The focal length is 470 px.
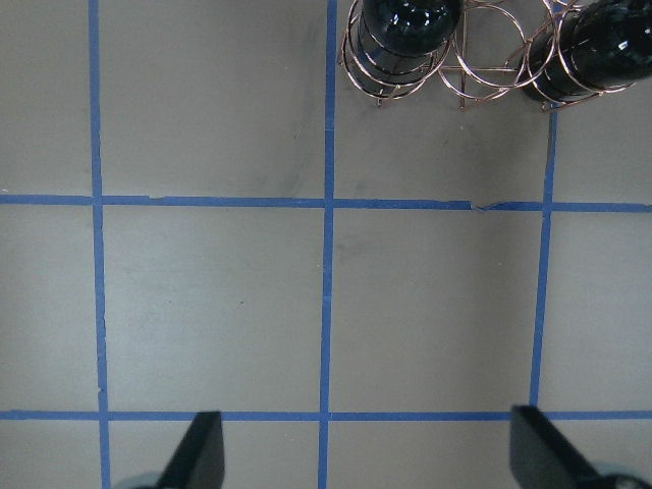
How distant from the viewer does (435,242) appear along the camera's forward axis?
0.511 meters

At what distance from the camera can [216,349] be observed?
1.695 feet

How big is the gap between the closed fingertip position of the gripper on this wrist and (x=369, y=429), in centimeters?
40.4

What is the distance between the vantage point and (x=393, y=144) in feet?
1.633

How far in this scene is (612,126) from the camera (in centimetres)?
50.3

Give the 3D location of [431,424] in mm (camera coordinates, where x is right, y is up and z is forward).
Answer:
(113, -208, 534)

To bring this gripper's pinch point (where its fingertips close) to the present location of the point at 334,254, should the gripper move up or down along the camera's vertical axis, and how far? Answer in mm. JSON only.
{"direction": "up", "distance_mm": 46}

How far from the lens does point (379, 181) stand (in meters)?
0.502

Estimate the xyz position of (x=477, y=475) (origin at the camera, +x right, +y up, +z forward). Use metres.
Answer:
(0.168, -0.270, 0.542)

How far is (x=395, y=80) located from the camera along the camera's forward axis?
415mm

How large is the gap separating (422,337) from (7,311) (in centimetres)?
45.1

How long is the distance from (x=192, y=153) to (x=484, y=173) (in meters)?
0.310

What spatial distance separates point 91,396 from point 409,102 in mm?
471

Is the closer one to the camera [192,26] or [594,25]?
[594,25]

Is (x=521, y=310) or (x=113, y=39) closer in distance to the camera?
(x=113, y=39)

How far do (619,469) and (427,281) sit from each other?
32.5 centimetres

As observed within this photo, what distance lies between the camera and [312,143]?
495mm

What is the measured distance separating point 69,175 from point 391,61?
35.0 centimetres

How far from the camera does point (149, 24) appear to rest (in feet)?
1.563

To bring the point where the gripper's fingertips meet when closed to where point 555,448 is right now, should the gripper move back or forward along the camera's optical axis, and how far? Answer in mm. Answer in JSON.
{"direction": "back", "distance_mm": 42}

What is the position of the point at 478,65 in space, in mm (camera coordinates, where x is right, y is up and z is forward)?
(153, 183, 491)

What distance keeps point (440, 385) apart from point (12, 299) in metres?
0.476

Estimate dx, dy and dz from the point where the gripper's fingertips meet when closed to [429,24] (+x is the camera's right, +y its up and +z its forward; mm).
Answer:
(56, 209, 164)

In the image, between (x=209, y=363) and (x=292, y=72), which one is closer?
(x=292, y=72)

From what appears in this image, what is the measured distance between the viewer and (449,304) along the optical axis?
20.43 inches
